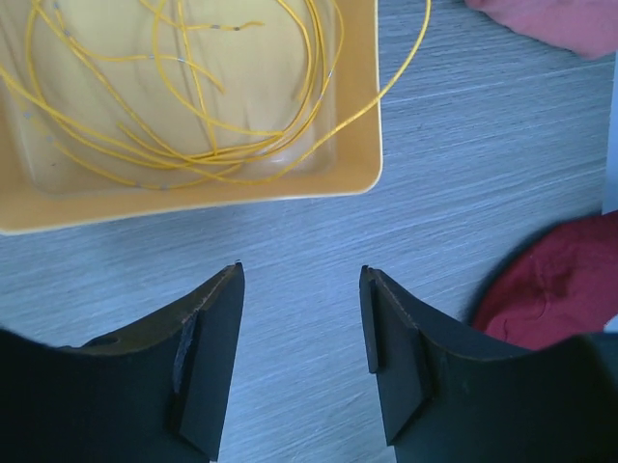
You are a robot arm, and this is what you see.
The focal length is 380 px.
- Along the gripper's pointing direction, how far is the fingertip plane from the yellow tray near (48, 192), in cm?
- Roughly 6.1 centimeters.
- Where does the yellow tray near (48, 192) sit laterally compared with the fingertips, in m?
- Roughly 0.137 meters to the left for the yellow tray near (48, 192).
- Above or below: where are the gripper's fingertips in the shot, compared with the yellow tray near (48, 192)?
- The gripper's fingertips appear below the yellow tray near (48, 192) in the shot.
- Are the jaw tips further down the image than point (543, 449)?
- No.
